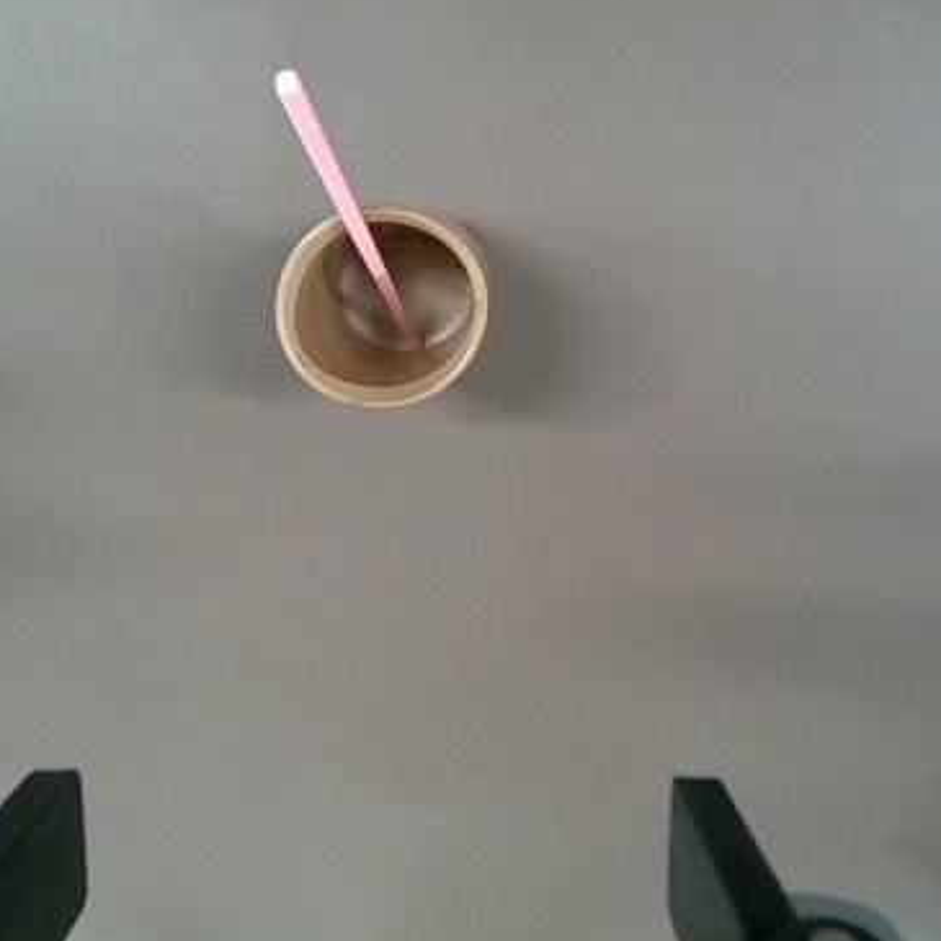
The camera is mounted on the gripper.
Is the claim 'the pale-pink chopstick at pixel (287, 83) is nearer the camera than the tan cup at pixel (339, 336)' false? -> No
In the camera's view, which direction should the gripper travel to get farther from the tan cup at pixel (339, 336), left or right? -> Right
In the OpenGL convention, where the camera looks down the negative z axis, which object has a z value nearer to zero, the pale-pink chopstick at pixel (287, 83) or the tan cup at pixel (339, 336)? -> The pale-pink chopstick
